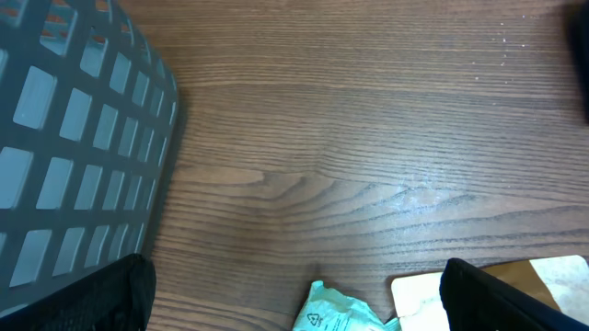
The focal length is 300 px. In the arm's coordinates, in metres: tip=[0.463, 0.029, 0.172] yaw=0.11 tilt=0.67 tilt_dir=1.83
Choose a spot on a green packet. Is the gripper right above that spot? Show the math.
Green packet: pixel (334, 312)
Going straight down, the gripper lands at: (317, 243)
Gap right in the picture ~ 0.014 m
Gap up in the picture ~ -0.051 m
Picture right, in the arm's axes = (cos(yaw), sin(yaw)) = (cos(0.11), sin(0.11)) = (0.994, 0.110)
Picture up, in the arm's axes = (-sin(yaw), cos(yaw)) = (-0.110, 0.994)
Move = gap right * picture right + gap up * picture up = 0.014 * (0.994, 0.110) + (-0.051) * (-0.110, 0.994) = (0.020, -0.049) m
Target = tip + move = (0.463, 0.029) + (0.020, -0.049) = (0.483, -0.020) m
Distance to move = sqrt(0.020**2 + (-0.049)**2) = 0.053 m
Lined up (within 0.02 m)? 0.053 >= 0.02, so no
